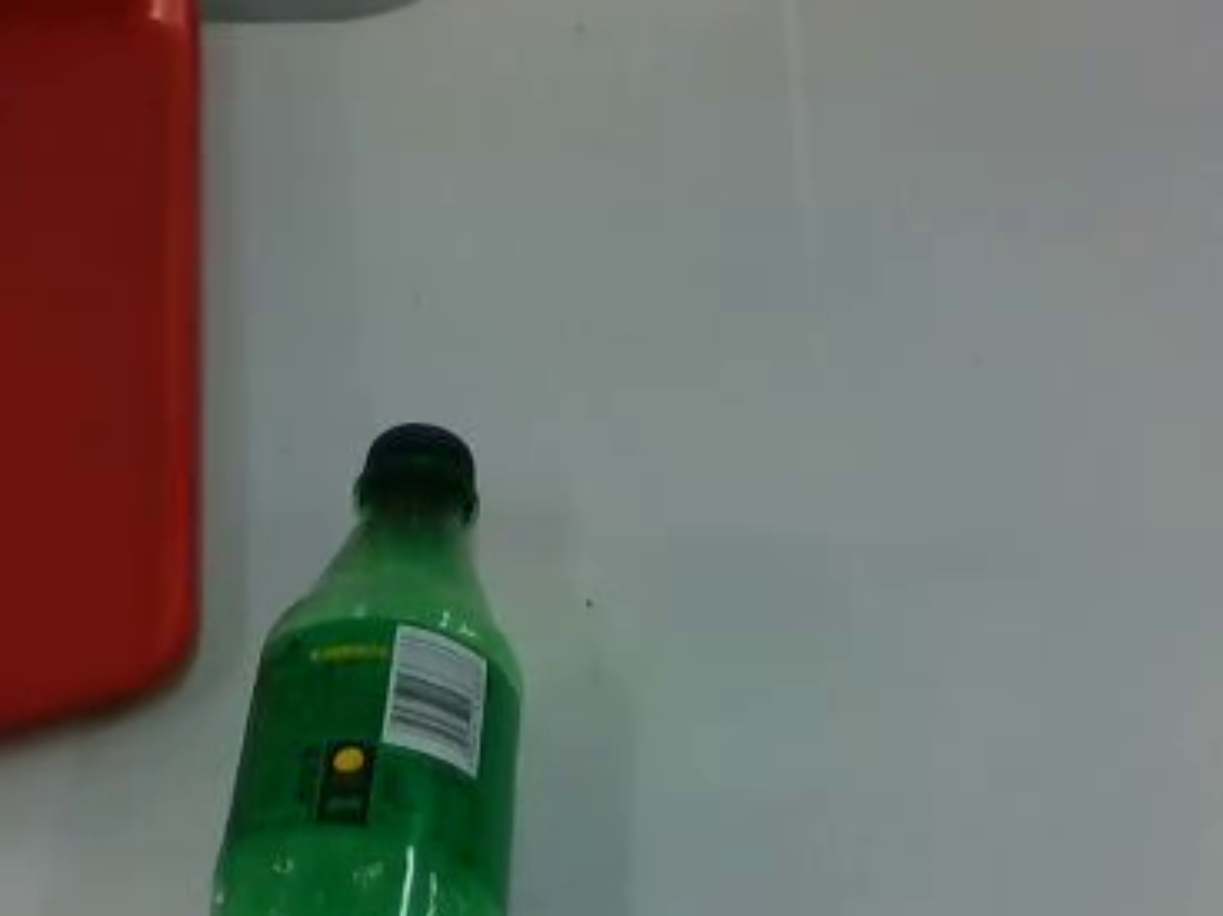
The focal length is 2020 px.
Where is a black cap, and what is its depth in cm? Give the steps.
Location: (421, 467)
Edges: (366, 462), (475, 476)
Size in pixels = √((475 − 366)² + (476 − 462)²) = 110 px
Physical size ≈ 2.8 cm
Depth = focal length × physical size ÷ size in pixels = 2020 × 2.8 ÷ 110 = 51.4 cm
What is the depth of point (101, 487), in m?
0.56
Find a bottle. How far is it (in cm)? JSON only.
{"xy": [368, 844], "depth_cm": 41.1}
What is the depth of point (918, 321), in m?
0.60
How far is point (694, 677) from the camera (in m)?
0.51
